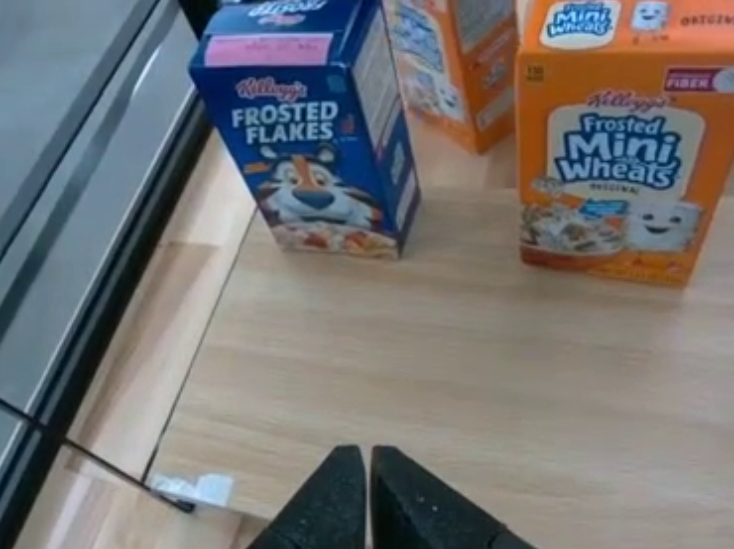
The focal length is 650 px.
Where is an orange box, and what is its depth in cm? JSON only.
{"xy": [643, 68], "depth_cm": 19.9}
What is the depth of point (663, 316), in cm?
28.0
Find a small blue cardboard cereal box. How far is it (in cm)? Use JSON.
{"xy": [294, 80], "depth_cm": 25.0}
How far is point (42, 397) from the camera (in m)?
0.398
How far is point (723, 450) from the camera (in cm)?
24.9
